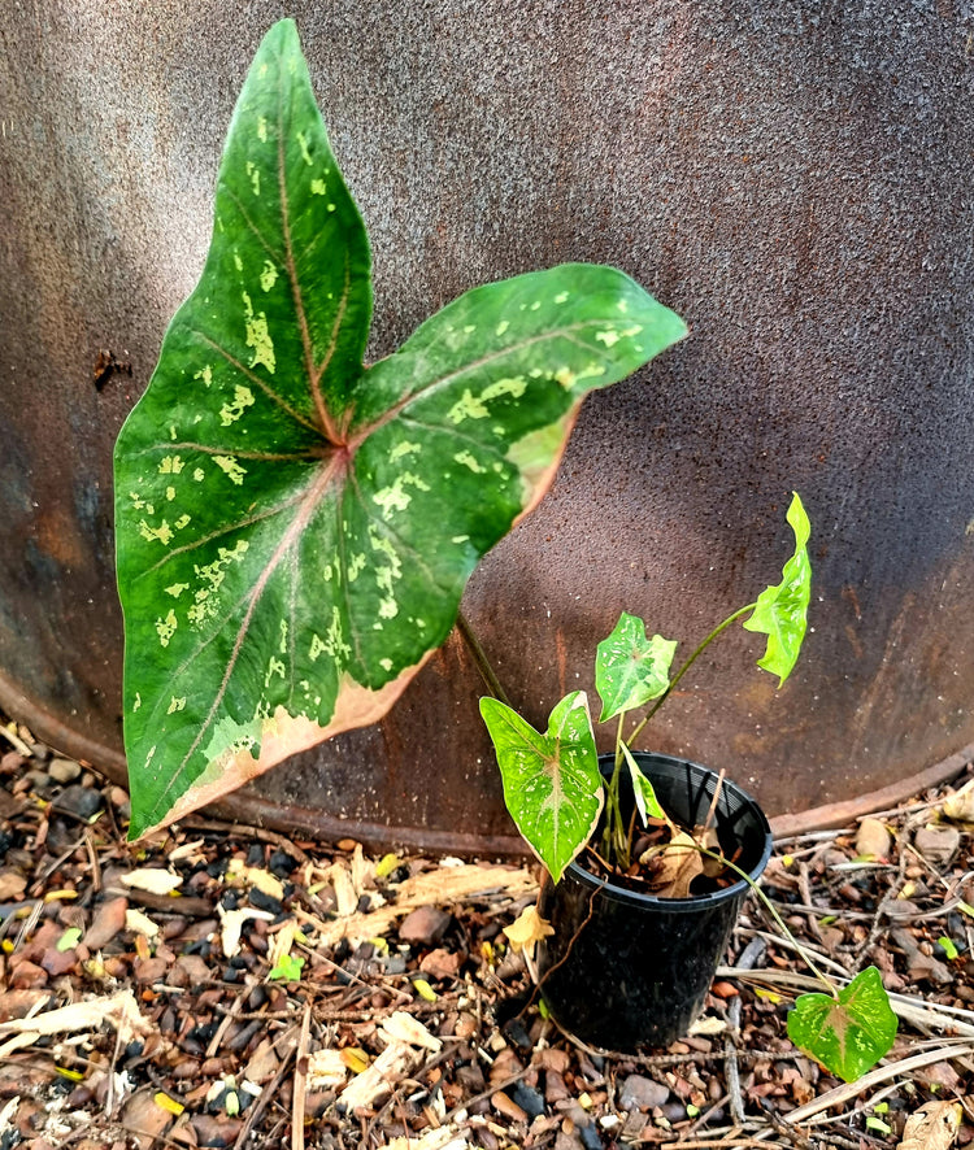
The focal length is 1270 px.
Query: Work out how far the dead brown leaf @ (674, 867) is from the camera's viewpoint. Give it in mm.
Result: 754 millimeters.
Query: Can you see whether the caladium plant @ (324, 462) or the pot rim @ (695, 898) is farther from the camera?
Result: The pot rim.
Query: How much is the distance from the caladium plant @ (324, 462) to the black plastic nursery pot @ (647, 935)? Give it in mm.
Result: 335 millimeters.
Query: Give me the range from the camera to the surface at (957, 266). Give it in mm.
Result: 753 millimeters.
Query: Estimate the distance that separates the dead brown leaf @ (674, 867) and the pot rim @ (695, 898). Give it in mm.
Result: 49 millimeters.
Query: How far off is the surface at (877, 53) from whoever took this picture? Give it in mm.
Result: 692 millimeters.
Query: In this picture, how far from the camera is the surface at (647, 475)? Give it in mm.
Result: 783 millimeters.
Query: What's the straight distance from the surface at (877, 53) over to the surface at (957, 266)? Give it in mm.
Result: 136 millimeters.
